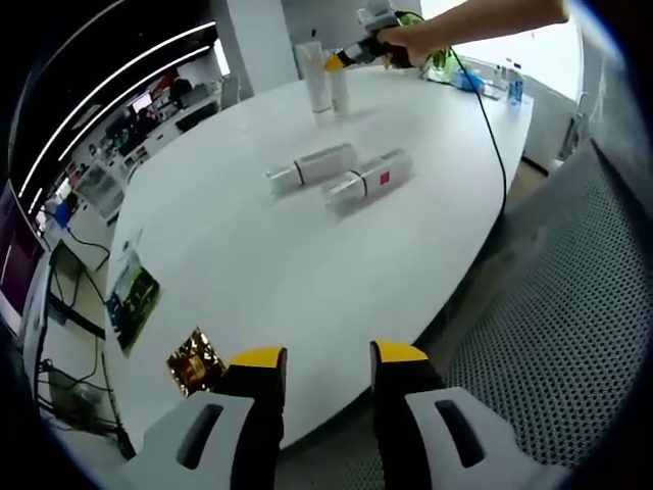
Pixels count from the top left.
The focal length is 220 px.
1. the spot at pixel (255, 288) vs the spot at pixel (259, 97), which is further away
The spot at pixel (259, 97).
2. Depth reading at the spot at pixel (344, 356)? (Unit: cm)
Approx. 14.3 cm.
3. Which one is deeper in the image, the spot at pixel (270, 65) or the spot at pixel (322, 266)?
The spot at pixel (270, 65).
